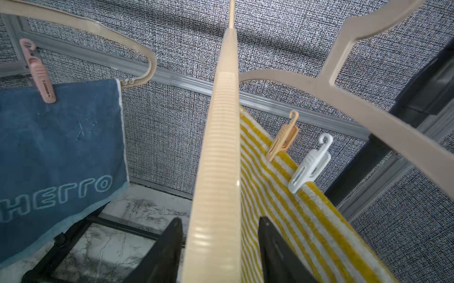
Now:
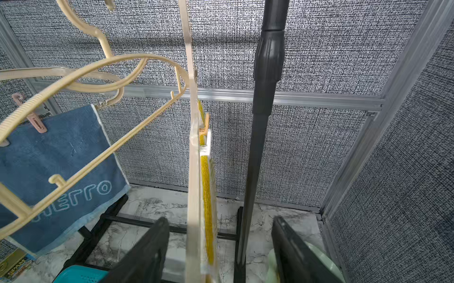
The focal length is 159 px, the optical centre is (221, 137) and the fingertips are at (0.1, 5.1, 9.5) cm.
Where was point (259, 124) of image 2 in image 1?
[370, 154]
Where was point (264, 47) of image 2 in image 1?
[438, 70]
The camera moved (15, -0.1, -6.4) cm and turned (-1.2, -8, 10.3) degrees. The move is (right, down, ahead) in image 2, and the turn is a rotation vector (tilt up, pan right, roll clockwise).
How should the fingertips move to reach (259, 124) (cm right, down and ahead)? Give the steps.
Same point in image 1: (370, 154)
Lens distortion: small
Corrected for the turn = (370, 154) rotated by (1.2, 8, -10.3) degrees = (419, 120)
Disparity in x = 419 − 259 = 160 px
Pixels from centre = 419 − 221 = 198 px
Depth = (focal length × move right − pixels from centre × move ahead) / disparity = (159 × 15 − 198 × (-6.4)) / 160 = (2385 − (-1267.2)) / 160 = 3652.2 / 160 = 22.8 cm
Right of the camera ≈ 5.4 cm
Down from the camera ≈ -1.7 cm
From the fingertips = (right, down, depth) − fingertips = (5.4, -1.7, 22.8) − (0.1, 5.1, 9.5) = (5.3, -6.8, 13.3) cm
Between the fingers? no
